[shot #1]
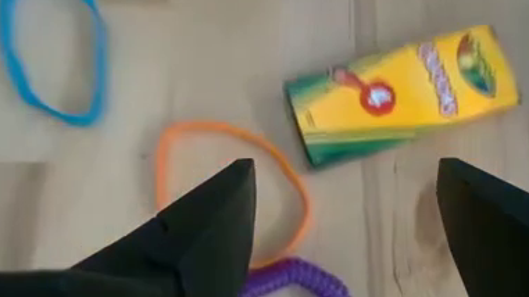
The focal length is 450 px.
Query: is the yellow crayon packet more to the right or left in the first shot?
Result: Right
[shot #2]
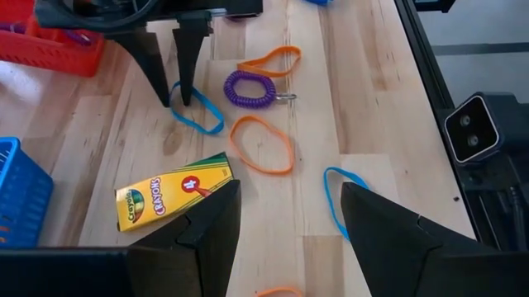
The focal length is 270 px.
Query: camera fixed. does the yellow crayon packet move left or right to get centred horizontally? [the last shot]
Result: Right
